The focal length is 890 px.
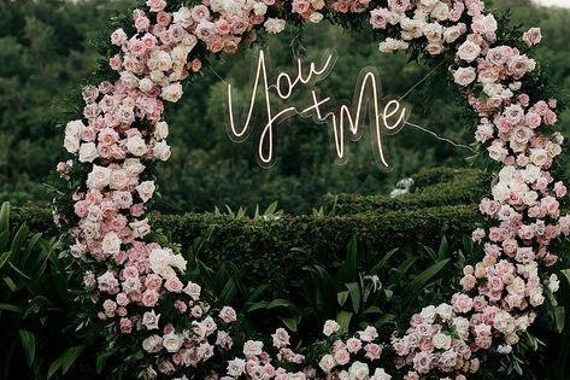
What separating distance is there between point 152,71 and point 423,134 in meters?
14.7

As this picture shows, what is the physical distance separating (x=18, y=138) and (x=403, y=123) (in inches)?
563

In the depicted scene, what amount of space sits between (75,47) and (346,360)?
18.3m

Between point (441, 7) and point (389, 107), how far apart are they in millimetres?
999

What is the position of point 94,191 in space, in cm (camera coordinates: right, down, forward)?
(-109, 1, 512)

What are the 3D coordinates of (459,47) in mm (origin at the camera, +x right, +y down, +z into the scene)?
(1069, -870, 5367)

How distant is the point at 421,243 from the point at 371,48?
51.2 ft

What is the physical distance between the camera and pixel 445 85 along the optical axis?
5.69 metres

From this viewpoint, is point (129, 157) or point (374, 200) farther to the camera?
point (374, 200)

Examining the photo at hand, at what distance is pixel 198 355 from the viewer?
5.13 metres

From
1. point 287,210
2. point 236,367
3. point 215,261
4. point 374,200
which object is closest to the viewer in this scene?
point 236,367

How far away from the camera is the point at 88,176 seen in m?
5.16

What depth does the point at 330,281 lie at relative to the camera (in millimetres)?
5788

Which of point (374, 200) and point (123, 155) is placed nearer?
point (123, 155)

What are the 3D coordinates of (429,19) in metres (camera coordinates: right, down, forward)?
(0.90, -1.05, 5.45)

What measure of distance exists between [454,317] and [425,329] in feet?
0.61

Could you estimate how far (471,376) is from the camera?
5.36 metres

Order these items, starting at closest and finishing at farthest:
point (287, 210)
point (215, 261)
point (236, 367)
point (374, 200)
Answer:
point (236, 367)
point (215, 261)
point (374, 200)
point (287, 210)

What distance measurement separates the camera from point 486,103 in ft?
17.7

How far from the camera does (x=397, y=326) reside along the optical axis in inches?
212

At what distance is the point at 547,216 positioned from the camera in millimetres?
5279

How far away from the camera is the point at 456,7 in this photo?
17.8ft

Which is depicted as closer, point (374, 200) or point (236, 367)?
point (236, 367)
